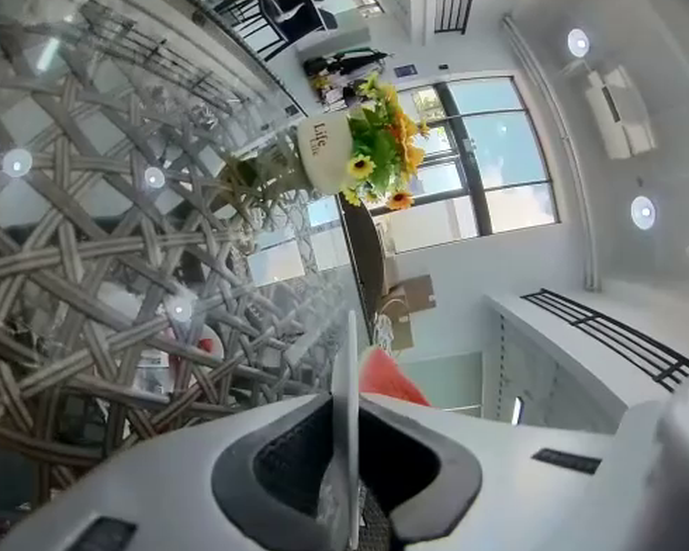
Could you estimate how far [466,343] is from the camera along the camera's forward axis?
3.889m

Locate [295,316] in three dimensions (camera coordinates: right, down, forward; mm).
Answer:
(-49, 41, 206)

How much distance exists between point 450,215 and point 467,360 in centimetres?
300.3

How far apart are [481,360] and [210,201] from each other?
509.5cm

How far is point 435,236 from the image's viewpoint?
4104 mm

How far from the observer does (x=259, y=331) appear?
152 mm

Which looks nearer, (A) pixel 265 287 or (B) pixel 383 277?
(A) pixel 265 287

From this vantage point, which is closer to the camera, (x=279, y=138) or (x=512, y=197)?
(x=279, y=138)

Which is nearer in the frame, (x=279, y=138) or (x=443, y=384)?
(x=279, y=138)

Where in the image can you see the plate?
[348,356]

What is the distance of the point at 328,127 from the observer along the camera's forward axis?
0.269 m

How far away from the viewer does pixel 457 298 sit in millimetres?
3845

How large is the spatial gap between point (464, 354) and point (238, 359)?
15.892 ft

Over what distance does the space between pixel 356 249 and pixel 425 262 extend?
348.6cm

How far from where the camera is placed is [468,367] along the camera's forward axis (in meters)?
3.913

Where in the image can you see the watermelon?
[387, 378]

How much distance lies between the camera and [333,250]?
36.1 cm

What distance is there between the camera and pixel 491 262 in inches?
143.26

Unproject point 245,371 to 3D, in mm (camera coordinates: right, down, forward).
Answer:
(-67, 65, 127)
